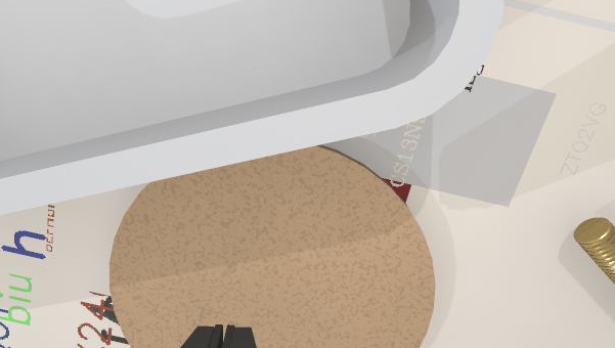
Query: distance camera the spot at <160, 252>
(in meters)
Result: The spot at <160, 252> sits about 0.130 meters away.
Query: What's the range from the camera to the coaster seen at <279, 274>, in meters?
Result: It's roughly 0.132 meters from the lens.
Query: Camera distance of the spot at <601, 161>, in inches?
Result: About 4.9 inches.
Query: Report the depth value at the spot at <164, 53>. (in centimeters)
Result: About 11.4 centimeters from the camera.
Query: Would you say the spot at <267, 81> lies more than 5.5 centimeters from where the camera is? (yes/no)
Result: Yes.
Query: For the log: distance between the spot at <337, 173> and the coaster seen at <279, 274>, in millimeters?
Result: Estimated: 37 millimeters.
